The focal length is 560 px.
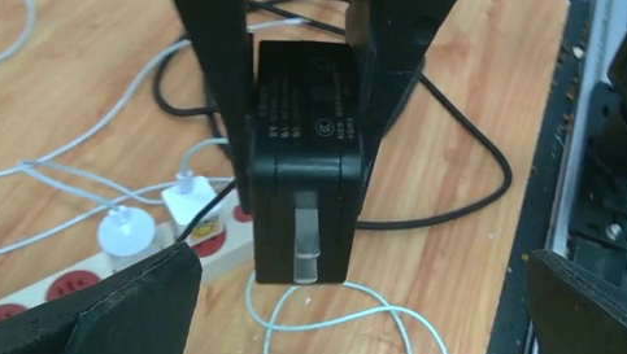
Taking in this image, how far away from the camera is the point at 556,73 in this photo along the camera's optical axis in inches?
23.03

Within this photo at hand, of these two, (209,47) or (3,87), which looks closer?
(209,47)

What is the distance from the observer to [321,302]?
420 millimetres

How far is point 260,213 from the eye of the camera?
15.9cm

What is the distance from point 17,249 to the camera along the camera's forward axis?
43.1cm

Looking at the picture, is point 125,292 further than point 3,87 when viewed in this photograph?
No

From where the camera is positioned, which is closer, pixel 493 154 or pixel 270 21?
pixel 493 154

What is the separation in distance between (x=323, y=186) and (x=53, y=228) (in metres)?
0.354

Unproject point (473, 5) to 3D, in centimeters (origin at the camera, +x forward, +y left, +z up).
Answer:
(63.5, -18.5, 19.8)

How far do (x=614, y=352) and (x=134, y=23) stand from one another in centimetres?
56.6

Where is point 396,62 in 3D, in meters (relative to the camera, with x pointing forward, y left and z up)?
(0.154, -0.023, 0.031)

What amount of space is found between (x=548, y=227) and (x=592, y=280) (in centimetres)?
39.9

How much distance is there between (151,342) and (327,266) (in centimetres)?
7.1

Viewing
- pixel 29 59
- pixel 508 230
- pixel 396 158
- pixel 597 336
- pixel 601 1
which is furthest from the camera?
pixel 601 1

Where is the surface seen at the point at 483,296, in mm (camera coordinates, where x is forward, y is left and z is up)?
(430, -134, -94)

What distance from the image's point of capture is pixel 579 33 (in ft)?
2.082

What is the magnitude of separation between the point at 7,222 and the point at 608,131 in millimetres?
504

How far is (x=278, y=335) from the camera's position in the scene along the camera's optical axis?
0.404 meters

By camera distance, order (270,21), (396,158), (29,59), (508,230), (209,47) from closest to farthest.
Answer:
(209,47), (508,230), (396,158), (29,59), (270,21)

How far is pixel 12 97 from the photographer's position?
51.3 centimetres

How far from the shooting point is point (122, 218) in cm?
37.2

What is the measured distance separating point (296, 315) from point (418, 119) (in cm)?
22.5

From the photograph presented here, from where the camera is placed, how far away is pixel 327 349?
0.400 m
